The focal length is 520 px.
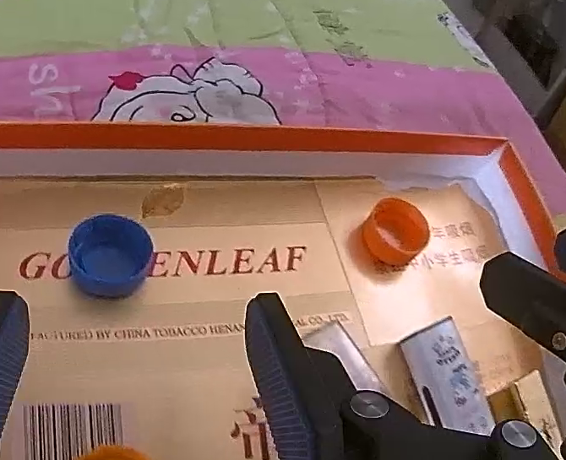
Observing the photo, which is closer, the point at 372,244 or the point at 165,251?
the point at 165,251

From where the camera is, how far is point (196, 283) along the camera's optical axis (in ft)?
0.650

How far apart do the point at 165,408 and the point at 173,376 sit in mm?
12

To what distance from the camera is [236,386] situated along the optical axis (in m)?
0.179

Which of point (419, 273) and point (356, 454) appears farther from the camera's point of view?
point (419, 273)

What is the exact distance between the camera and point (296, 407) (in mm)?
89

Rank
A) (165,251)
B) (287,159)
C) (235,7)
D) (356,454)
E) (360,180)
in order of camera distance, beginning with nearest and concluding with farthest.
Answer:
(356,454) < (165,251) < (287,159) < (360,180) < (235,7)

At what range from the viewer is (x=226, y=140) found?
212 mm

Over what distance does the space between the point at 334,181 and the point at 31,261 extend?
14.5 centimetres

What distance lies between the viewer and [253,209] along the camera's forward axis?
0.228m

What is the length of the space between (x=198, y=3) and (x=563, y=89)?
4.098 ft

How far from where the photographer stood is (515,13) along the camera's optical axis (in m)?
1.387

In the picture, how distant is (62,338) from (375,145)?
0.161 m

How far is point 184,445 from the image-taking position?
16.2 centimetres

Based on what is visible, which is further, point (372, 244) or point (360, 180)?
point (360, 180)

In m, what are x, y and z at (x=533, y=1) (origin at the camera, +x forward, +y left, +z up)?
(1.332, -0.795, 0.630)

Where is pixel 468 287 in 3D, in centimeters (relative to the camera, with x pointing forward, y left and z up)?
(24.6, -9.2, -2.9)

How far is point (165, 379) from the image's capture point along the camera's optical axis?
17.1cm

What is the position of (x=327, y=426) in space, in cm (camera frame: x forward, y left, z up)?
(8.3, -0.9, -3.3)

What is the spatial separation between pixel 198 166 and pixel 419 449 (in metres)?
0.166

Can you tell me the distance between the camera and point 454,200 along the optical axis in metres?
0.274

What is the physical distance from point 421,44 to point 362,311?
238mm

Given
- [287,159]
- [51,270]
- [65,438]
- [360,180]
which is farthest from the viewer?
[360,180]
